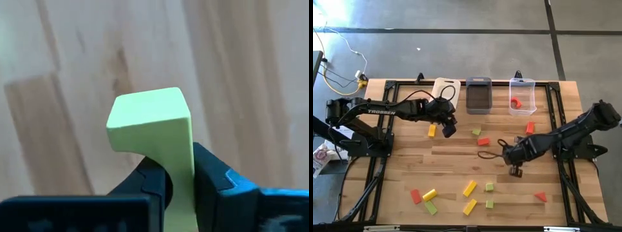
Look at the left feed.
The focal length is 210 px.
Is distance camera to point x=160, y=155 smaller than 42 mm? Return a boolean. False
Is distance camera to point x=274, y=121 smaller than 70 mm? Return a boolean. False
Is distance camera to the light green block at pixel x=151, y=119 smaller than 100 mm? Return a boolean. True
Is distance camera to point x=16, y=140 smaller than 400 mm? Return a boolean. True
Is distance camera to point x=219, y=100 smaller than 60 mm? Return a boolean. False
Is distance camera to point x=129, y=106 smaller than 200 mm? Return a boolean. True
